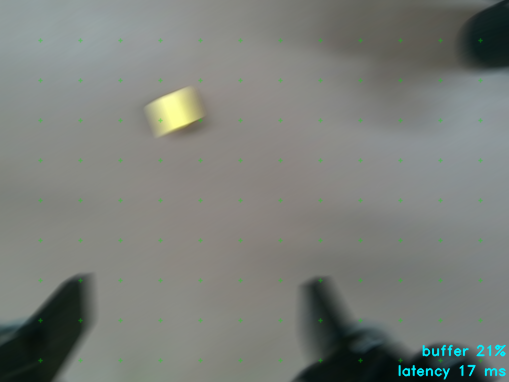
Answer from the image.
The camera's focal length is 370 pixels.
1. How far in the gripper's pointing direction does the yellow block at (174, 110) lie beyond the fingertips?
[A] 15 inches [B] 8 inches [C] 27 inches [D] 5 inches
[A] 15 inches
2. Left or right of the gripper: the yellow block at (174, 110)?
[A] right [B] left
[B] left
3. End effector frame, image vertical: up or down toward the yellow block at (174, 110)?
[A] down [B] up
[B] up
